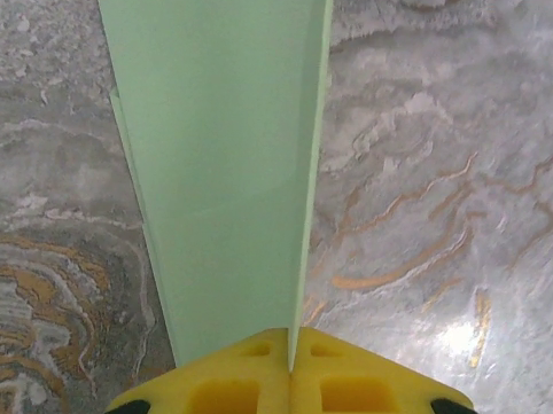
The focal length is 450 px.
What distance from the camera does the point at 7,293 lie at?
0.336 ft

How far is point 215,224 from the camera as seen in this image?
120mm

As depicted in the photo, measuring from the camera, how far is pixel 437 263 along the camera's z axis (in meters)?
0.14

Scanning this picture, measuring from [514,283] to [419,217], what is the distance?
4.0cm

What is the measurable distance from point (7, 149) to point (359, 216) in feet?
0.31

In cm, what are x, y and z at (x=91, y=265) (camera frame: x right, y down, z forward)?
(-4.5, 1.4, 10.9)

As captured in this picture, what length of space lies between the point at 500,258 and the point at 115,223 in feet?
0.39

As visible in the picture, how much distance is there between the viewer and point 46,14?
119mm

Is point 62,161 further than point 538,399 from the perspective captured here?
No

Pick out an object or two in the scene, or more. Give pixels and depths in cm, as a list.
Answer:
- plane (218, 116): 12.7 cm

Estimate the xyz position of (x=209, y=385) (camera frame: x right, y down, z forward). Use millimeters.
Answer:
(-10, 28, 71)

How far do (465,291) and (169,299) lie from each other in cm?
8.9

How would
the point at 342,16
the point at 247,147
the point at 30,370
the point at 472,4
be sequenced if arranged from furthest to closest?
the point at 472,4 → the point at 342,16 → the point at 247,147 → the point at 30,370

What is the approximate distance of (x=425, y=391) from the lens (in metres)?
0.07

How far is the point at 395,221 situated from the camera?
138 millimetres

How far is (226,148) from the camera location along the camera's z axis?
0.411 feet

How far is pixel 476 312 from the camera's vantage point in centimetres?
13.9

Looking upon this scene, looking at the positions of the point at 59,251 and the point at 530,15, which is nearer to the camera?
the point at 59,251
